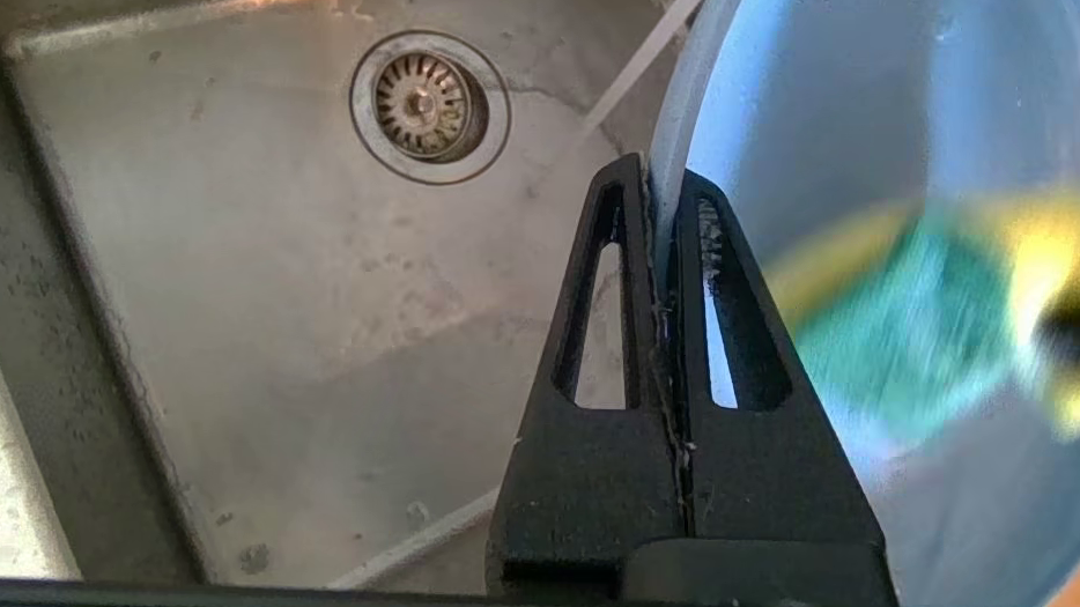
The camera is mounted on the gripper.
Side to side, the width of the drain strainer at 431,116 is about 11.5 centimeters.
